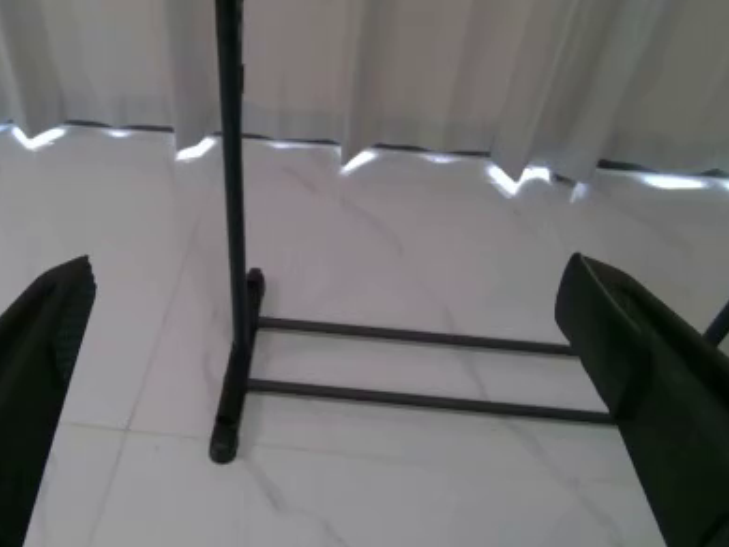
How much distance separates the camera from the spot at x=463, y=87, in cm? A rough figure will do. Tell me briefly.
The spot at x=463, y=87 sits 146 centimeters from the camera.
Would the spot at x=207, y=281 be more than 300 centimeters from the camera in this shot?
Nope.
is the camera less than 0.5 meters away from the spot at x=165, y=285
Nope.
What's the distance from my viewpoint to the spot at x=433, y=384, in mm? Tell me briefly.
Along the camera's viewing axis, the spot at x=433, y=384 is 1051 millimeters out.
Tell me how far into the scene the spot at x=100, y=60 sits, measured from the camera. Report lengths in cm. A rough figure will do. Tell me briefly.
The spot at x=100, y=60 is at a depth of 138 centimeters.
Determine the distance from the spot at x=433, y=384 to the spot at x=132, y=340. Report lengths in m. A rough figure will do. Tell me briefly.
Measured point to point, the spot at x=433, y=384 and the spot at x=132, y=340 are 0.53 meters apart.
